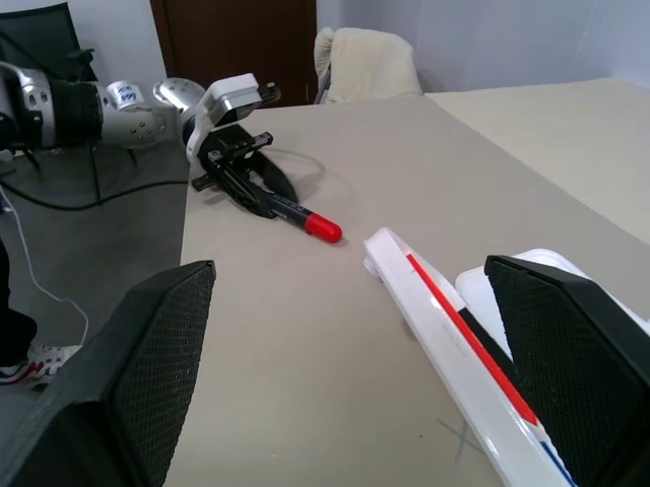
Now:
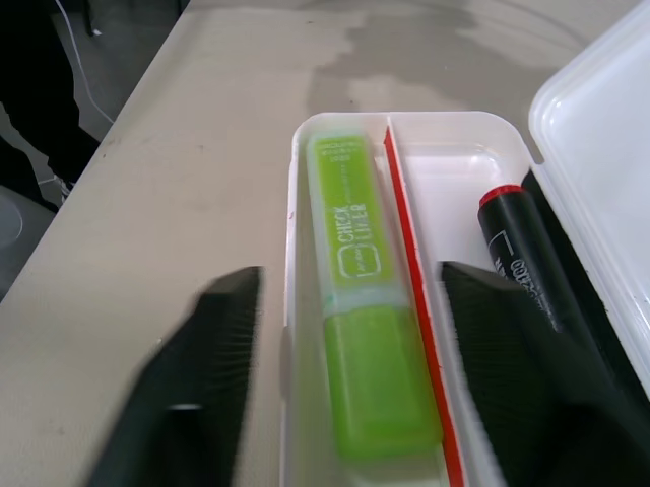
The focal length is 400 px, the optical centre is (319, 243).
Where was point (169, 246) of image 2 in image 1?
[258, 393]
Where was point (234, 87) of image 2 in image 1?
[252, 274]
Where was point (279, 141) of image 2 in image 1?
[298, 307]
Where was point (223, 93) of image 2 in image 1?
[247, 280]
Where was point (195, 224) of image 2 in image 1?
[269, 375]
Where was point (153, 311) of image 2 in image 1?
[268, 437]
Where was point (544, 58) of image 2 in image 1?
[437, 217]
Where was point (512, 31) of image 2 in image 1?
[413, 202]
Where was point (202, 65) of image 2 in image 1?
[223, 262]
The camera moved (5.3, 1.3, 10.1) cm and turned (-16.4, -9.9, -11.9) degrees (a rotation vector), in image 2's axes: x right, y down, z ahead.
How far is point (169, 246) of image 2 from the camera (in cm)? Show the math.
In image 1: (258, 393)
Lens distortion: small
Corrected for the turn = (258, 393) rotated by (16.4, 9.9, 11.9) degrees = (313, 264)
Disparity in x = 313 − 169 = 144 px
Pixels from centre = 313 − 319 = -6 px
Depth = (focal length × move right − pixels from centre × move ahead) ÷ disparity = (400 × 5.3 − (-6) × 10.1) ÷ 144 = (2120 − (-60.6)) ÷ 144 = 2180.6 ÷ 144 = 15.1 cm
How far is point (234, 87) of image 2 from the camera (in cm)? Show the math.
In image 1: (252, 274)
Lens distortion: small
Corrected for the turn = (252, 274) rotated by (16.4, 9.9, 11.9) degrees = (328, 152)
Disparity in x = 328 − 234 = 94 px
Pixels from centre = 328 − 319 = 9 px
Depth = (focal length × move right − pixels from centre × move ahead) ÷ disparity = (400 × 5.3 − 9 × 10.1) ÷ 94 = (2120 − 90.9) ÷ 94 = 2029.1 ÷ 94 = 21.6 cm
